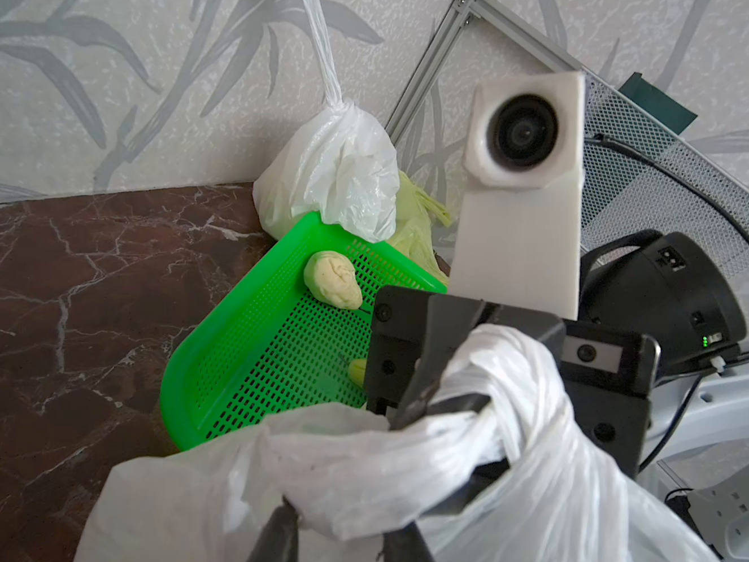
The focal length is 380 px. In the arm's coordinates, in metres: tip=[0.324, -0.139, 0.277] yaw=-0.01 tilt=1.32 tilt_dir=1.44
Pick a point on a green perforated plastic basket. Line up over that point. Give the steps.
Green perforated plastic basket: at (266, 356)
Spot straight below the gripper: (341, 523)
Error right in the picture ~ 0.024 m (measured parallel to the ground, though from here the point appears left of the landing spot)
Error up in the picture ~ 0.254 m
Picture right, in the arm's axes = (cos(yaw), sin(yaw)) = (cos(-0.01), sin(-0.01)) = (1.000, -0.010)
Picture up, in the arm's axes = (-sin(yaw), cos(yaw)) = (0.010, 1.000)
Move = error right * picture right + error up * picture up = 0.024 * (1.000, -0.010) + 0.254 * (0.010, 1.000) = (0.027, 0.254) m
Target = tip + move = (0.324, -0.139) + (0.027, 0.254) = (0.351, 0.115) m
Distance to move = sqrt(0.027**2 + 0.254**2) = 0.255 m
Already lined up (within 0.02 m)? 0.255 >= 0.02, so no
